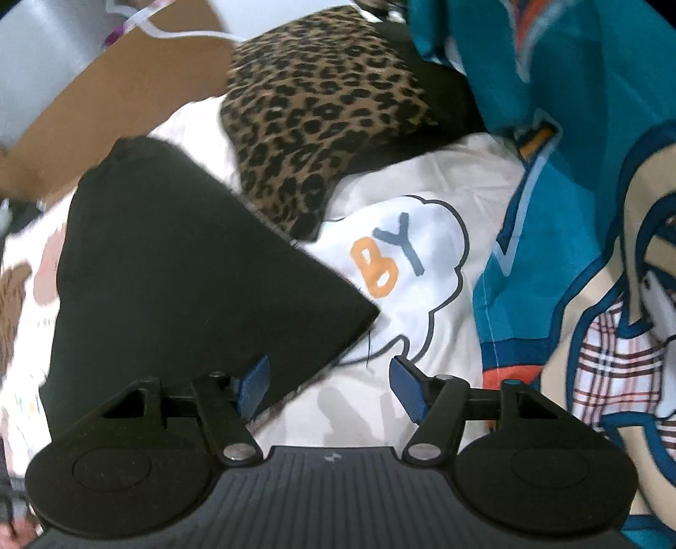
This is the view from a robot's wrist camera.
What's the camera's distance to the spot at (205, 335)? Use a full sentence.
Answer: The camera sees the spot at (205, 335) at a depth of 24 cm.
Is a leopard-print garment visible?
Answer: Yes
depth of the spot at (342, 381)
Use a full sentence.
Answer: The camera sees the spot at (342, 381) at a depth of 21 cm.
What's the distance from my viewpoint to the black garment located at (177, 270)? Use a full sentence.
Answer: The camera sees the black garment located at (177, 270) at a depth of 27 cm.
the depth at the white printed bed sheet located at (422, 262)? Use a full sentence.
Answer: The z-distance from the camera to the white printed bed sheet located at (422, 262) is 23 cm.
